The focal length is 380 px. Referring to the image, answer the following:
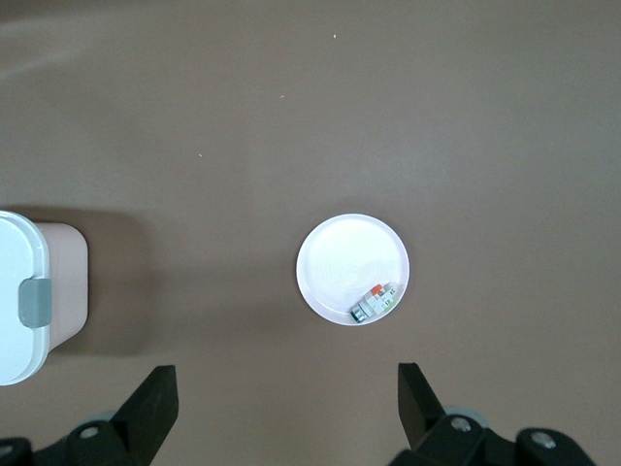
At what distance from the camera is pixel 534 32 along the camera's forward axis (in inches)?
23.39

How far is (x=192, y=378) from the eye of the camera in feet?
2.15

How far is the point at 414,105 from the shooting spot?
609mm

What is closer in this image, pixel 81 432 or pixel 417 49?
pixel 81 432

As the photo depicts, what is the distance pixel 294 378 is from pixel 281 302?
135mm

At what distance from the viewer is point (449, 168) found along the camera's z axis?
0.61 m

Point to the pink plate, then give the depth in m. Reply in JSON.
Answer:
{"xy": [340, 254], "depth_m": 0.623}

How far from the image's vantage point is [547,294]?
2.038ft

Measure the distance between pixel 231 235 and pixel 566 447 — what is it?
0.58 m

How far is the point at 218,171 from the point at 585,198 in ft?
1.99

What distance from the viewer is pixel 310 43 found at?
1.996 ft

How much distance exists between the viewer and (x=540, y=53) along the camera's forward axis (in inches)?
23.47

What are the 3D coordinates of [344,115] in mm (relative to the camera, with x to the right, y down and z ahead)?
(53, -196, 614)

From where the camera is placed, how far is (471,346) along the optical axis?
632 mm

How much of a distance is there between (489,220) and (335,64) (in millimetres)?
360

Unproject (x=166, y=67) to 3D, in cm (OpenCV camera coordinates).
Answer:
(-24.3, -27.8, 62.0)

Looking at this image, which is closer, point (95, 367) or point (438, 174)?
point (438, 174)

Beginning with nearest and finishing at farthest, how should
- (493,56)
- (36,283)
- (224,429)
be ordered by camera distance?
(36,283) < (493,56) < (224,429)
